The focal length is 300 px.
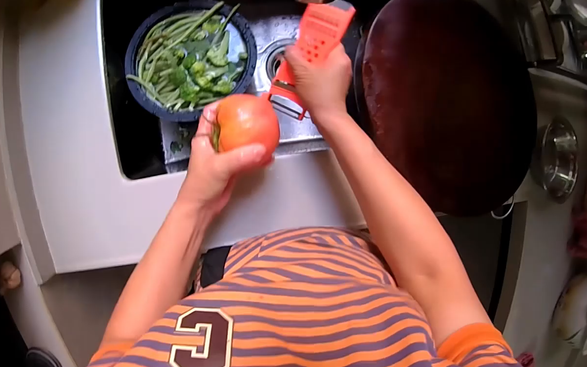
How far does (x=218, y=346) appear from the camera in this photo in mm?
187

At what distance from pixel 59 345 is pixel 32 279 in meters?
0.13

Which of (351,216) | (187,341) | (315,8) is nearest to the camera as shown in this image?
(187,341)

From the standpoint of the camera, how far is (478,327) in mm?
195

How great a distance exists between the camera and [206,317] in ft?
0.69

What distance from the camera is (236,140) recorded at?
29.4cm

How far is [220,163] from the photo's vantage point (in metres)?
0.29

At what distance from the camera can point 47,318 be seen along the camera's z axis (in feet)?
1.12

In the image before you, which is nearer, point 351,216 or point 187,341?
point 187,341

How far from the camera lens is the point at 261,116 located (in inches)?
11.93

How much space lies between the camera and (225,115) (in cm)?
29.8

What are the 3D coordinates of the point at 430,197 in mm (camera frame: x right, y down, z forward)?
(203, 14, 413)

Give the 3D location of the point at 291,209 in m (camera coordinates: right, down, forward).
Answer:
(-0.003, 0.038, 0.434)

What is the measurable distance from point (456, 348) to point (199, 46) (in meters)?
0.56

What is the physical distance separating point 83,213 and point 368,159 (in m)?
0.40

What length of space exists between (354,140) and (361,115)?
0.11 meters

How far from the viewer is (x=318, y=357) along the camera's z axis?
18.6cm

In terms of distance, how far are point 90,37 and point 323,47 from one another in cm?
34.5

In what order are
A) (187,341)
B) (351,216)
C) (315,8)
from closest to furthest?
(187,341) < (315,8) < (351,216)

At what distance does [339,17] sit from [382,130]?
0.16 m

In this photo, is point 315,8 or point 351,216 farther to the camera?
point 351,216

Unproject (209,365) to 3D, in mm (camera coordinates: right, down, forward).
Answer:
(-56, 124, 172)
